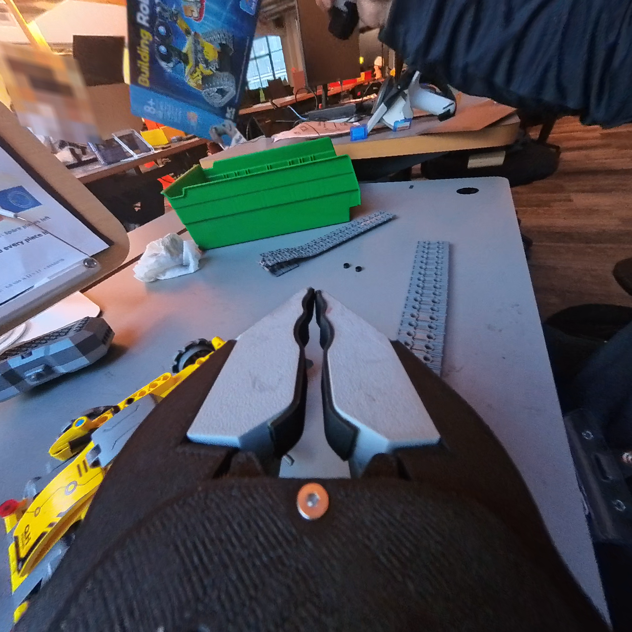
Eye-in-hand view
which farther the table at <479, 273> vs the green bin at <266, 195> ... green bin
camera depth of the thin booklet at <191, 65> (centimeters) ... 30.1
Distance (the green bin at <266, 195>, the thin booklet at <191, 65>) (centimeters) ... 15.8
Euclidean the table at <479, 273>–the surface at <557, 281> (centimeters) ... 134.5
